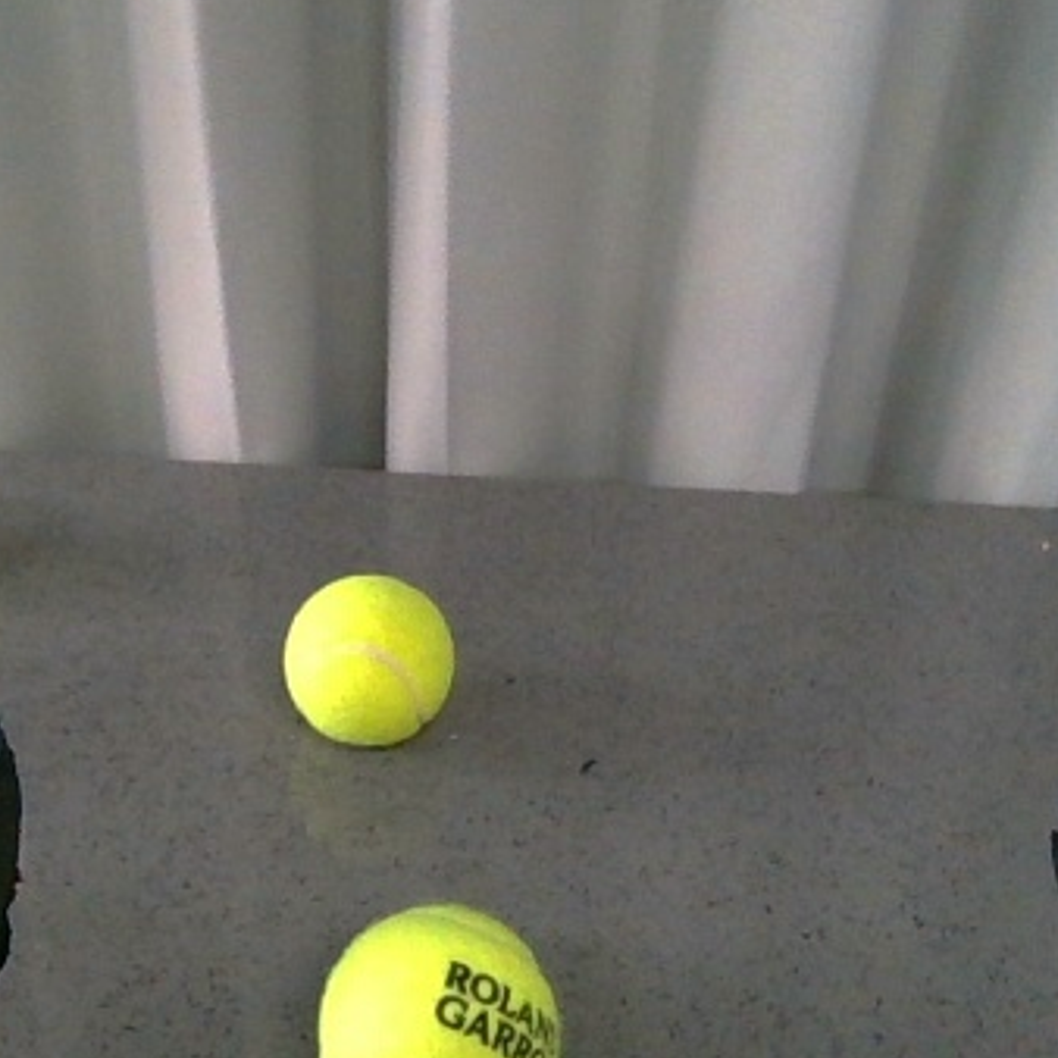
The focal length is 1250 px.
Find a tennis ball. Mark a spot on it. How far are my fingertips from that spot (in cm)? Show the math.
Where the fingertips would meet: pixel (515, 770), depth ~ 10.0 cm
Tennis ball: pixel (439, 1031), depth ~ 32.3 cm
Forward = object depth - fingertip depth = 32.3 - 10.0 = 22.3 cm
Right of the fingertips ~ -0.2 cm
Down from the fingertips ~ 11.8 cm
Distance = sqrt(forward**2 + right**2 + down**2) = sqrt(22.3**2 + (-0.2)**2 + 11.8**2) = 25.2 cm
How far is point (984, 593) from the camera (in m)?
0.61
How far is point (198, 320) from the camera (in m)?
0.67
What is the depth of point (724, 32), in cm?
58.5
